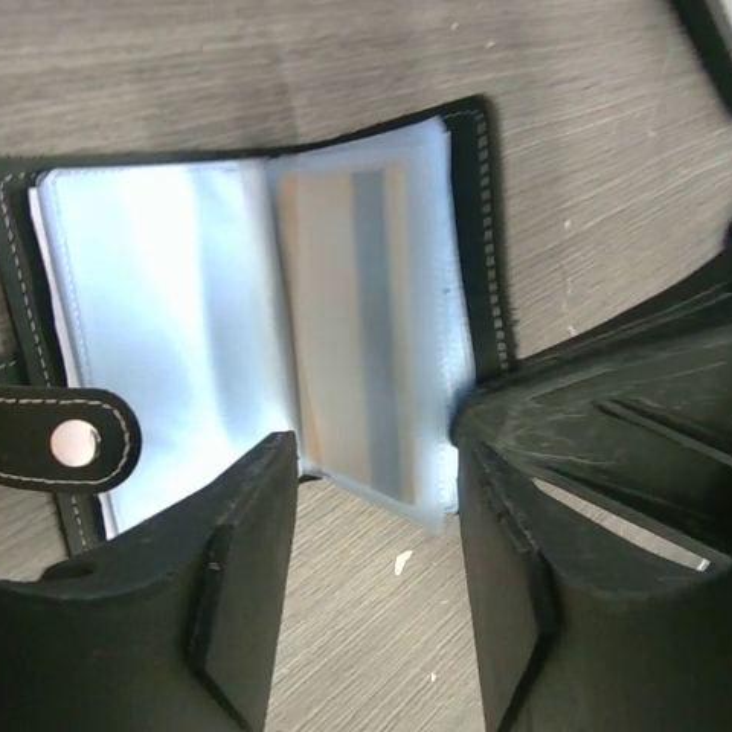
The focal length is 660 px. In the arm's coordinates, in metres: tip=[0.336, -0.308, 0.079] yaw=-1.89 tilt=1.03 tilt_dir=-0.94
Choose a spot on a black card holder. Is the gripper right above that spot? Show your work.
Black card holder: at (20, 400)
Spot straight below the gripper: (233, 416)
Offset right in the picture ≈ -0.062 m
Offset up in the picture ≈ 0.013 m
Picture right, in the arm's axes = (cos(yaw), sin(yaw)) = (cos(-1.89), sin(-1.89)) = (-0.314, -0.949)
Picture up, in the arm's axes = (-sin(yaw), cos(yaw)) = (0.949, -0.314)
Move = offset right × picture right + offset up × picture up = -0.062 × (-0.314, -0.949) + 0.013 × (0.949, -0.314) = (0.032, 0.055) m
Target = tip + move = (0.336, -0.308) + (0.032, 0.055) = (0.368, -0.253) m
Length of the move = √(0.032² + 0.055²) = 0.064 m
Lined up (within 0.02 m)? 0.064 ≥ 0.02, so no
